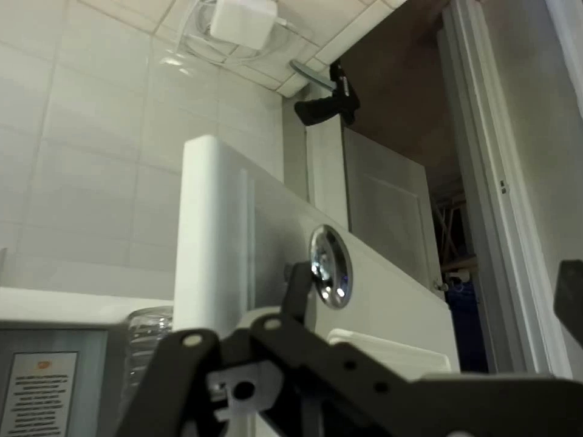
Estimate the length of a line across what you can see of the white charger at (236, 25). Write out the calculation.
Physical span ≈ 8.8 cm
Opposite edges: (210, 25), (272, 25)
Apparent span = 272 − 210 = 62 px
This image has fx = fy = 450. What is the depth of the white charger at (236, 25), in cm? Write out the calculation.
Depth = focal length × physical span ÷ apparent span = 450 × 8.8 ÷ 62 = 63.9 cm
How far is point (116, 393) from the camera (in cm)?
32.7
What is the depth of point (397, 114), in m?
2.505
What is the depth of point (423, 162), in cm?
302.9
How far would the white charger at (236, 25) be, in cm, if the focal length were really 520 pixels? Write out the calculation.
Depth = focal length × physical span ÷ apparent span = 520 × 8.8 ÷ 62 = 73.8 cm
